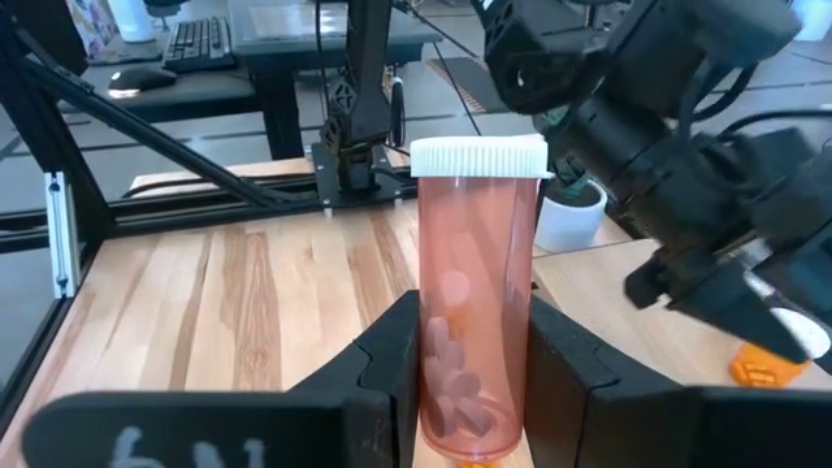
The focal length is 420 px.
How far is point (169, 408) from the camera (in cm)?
3.5
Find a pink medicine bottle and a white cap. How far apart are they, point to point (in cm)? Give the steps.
Pink medicine bottle: at (477, 173), depth ≈ 7.8 cm
White cap: at (446, 156), depth ≈ 7.8 cm
Offset in the image plane ≈ 0.7 cm
Depth offset = 7.8 - 7.8 = 0.0 cm
Total distance = sqrt(offset in the image plane^2 + depth offset^2) = sqrt(0.7^2 + 0.0^2) = 0.7 cm
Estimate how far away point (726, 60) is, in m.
0.212
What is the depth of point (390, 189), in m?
0.654
